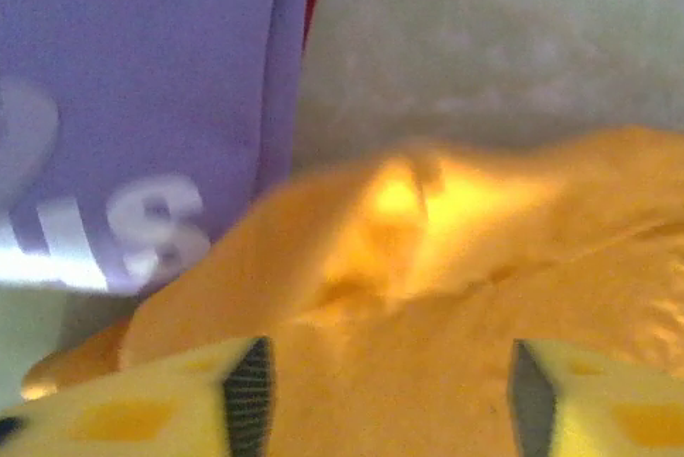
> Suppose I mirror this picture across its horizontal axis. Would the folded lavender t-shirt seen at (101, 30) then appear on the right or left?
left
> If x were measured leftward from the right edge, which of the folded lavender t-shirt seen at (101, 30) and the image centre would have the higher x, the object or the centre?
the object
